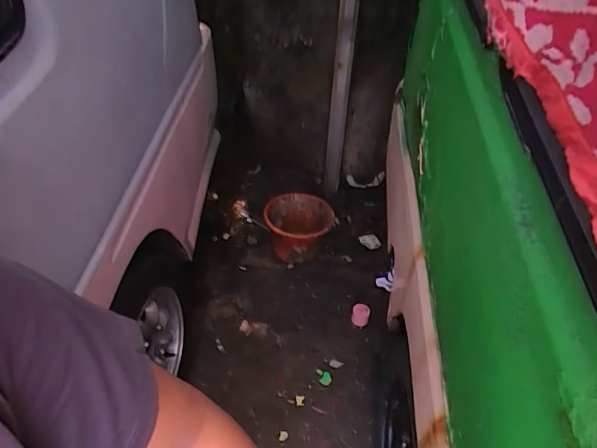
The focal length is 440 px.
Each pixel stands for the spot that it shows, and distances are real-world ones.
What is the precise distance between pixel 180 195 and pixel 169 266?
0.219 meters

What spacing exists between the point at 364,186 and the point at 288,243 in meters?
0.505

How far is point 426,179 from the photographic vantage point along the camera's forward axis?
2.531 ft

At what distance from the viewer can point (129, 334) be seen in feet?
1.082

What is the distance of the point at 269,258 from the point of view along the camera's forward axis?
5.623ft

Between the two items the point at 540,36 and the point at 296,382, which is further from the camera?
the point at 296,382

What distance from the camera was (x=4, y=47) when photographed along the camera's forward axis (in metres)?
0.646

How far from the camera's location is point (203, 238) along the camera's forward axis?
174.1cm

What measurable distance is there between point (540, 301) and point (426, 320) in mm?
367

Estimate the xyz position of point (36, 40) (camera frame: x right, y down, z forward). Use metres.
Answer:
(-0.430, -0.301, 0.724)

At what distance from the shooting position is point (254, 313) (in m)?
1.563

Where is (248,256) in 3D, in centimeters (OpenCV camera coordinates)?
(-19.4, 12.9, 172.9)

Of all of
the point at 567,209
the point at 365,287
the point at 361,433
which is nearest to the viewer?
the point at 567,209

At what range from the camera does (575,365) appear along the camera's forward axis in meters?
0.338

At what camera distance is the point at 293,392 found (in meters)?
1.379

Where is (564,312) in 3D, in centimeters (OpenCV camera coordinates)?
(21.7, 7.2, 36.1)

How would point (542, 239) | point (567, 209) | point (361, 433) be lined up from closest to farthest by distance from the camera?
point (567, 209)
point (542, 239)
point (361, 433)

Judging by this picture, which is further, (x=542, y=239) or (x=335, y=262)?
(x=335, y=262)

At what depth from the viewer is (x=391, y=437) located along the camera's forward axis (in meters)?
1.104

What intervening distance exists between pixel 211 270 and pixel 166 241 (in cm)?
51.7

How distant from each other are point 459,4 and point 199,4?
48.69 inches

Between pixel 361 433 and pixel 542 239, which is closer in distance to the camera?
pixel 542 239

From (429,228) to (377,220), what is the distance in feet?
3.368
